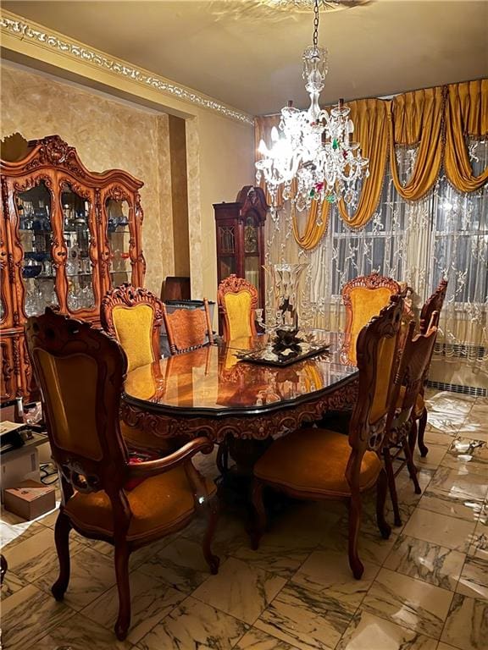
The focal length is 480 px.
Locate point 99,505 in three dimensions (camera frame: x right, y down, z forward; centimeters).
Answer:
(-52, 65, 171)

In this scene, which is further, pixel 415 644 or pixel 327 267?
pixel 327 267

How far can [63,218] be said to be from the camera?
12.2ft

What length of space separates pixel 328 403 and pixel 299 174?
2029mm

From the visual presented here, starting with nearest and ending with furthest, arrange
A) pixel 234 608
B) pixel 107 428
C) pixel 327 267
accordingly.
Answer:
pixel 107 428
pixel 234 608
pixel 327 267

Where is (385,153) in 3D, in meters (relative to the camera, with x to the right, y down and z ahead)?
(1.33, -1.62, 4.51)

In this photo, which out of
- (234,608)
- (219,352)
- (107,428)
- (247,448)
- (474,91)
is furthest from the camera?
(474,91)

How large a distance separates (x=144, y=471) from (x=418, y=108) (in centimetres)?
414

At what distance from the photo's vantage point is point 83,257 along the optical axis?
388cm

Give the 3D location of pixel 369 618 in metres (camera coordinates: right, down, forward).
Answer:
(0.46, 1.08, 1.76)

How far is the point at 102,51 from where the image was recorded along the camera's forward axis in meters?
3.47

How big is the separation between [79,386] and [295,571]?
4.04 feet

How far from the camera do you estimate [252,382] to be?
7.42 feet

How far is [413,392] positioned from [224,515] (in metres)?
1.14

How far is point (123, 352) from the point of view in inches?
58.1

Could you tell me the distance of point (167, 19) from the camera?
9.75 ft

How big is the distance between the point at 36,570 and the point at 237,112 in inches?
177

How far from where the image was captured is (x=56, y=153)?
11.6 ft

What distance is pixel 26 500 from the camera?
2.45 meters

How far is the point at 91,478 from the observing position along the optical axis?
162cm

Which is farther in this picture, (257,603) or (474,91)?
(474,91)

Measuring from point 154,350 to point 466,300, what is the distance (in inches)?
118

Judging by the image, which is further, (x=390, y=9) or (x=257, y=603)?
(x=390, y=9)
